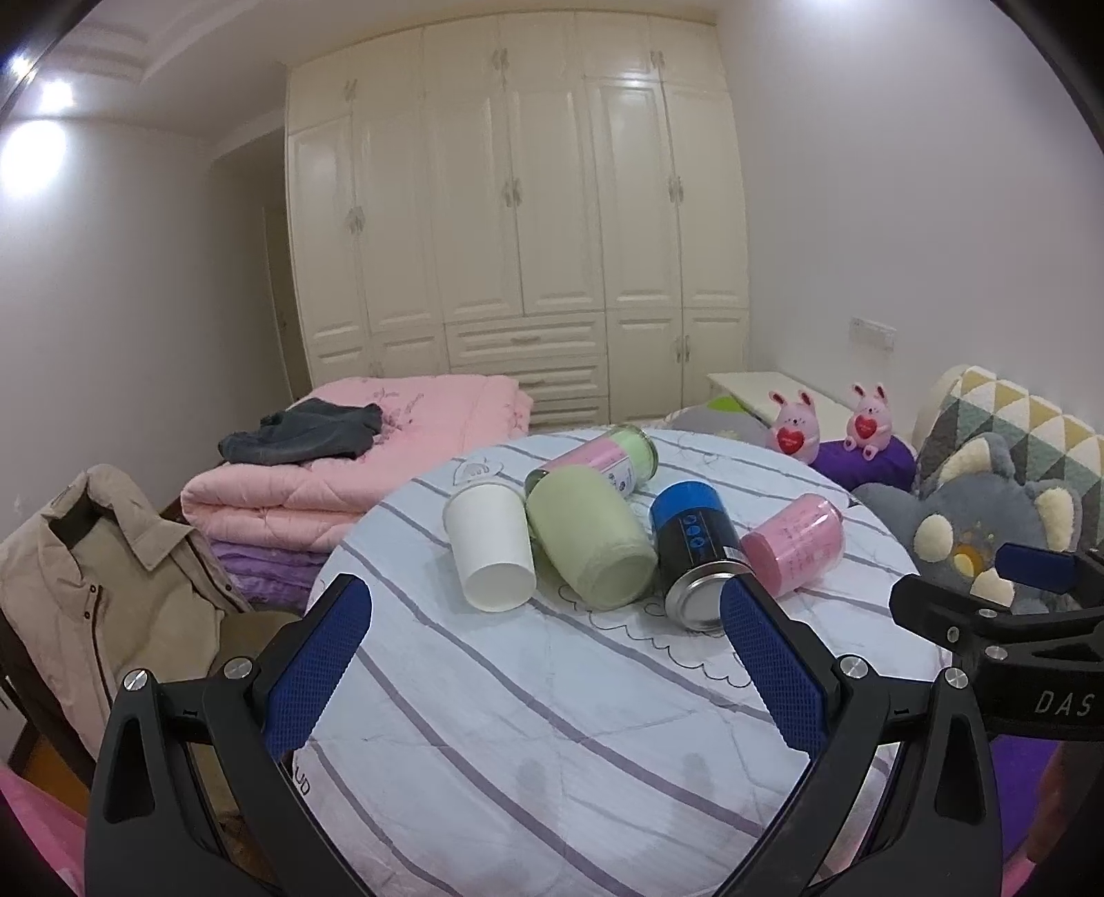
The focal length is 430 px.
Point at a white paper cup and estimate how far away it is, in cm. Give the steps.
Position in the image: (484, 512)
Opposite edges: (452, 552), (528, 538)
Span in the image = √((528 − 452)² + (552 − 538)²) = 77 px
Physical span ≈ 5.8 cm
Distance from the camera = focal length × physical span / span in the image = 430 × 5.8 / 77 = 32.4 cm
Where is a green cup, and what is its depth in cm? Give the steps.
Position in the image: (588, 530)
Opposite edges: (551, 561), (631, 511)
Span in the image = √((631 − 551)² + (561 − 511)²) = 94 px
Physical span ≈ 6.9 cm
Distance from the camera = focal length × physical span / span in the image = 430 × 6.9 / 94 = 31.6 cm
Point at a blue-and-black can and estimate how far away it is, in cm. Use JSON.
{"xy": [699, 553], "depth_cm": 25.5}
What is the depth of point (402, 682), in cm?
23.8
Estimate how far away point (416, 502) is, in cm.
46.1
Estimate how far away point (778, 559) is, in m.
0.256
